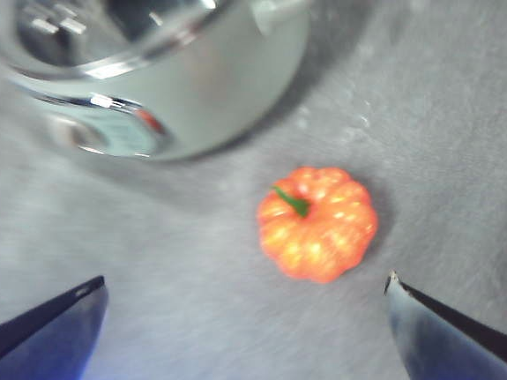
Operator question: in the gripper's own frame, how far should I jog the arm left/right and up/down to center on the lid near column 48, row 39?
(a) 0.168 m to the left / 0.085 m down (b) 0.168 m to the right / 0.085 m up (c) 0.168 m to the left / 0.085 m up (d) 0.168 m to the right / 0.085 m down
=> c
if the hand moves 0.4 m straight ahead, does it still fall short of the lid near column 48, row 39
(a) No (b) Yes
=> a
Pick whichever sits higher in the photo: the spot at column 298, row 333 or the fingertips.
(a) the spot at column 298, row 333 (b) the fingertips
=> b
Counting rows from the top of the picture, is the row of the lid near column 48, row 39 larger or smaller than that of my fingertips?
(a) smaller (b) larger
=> a
